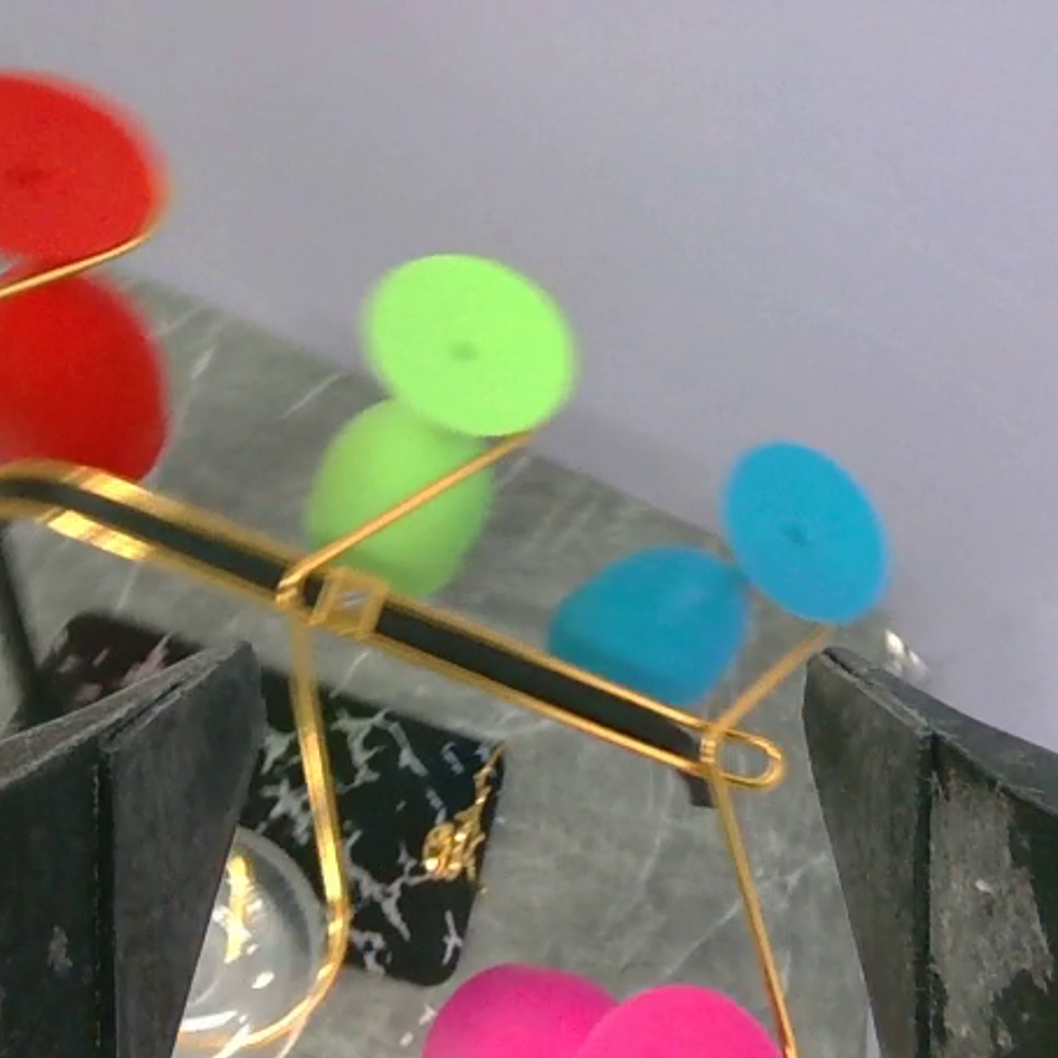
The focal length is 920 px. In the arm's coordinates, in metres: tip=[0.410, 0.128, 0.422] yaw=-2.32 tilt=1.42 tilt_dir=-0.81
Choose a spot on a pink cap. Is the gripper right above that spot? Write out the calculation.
Pink cap: pixel (676, 1054)
Going straight down, the gripper lands at: (301, 945)
Error right in the image ≈ 0.087 m
Error up in the image ≈ -0.053 m
Image right, in the arm's axes = (cos(yaw), sin(yaw)) = (cos(-2.32), sin(-2.32)) = (-0.681, -0.732)
Image up, in the arm's axes = (-sin(yaw), cos(yaw)) = (0.732, -0.681)
Move = error right · image right + error up · image up = 0.087 · (-0.681, -0.732) + (-0.053) · (0.732, -0.681) = (-0.098, -0.028) m
Target = tip + move = (0.410, 0.128) + (-0.098, -0.028) = (0.312, 0.100) m
Distance to move = √((-0.098)² + (-0.028)²) = 0.102 m
Lined up (within 0.02 m)? 0.102 ≥ 0.02, so no
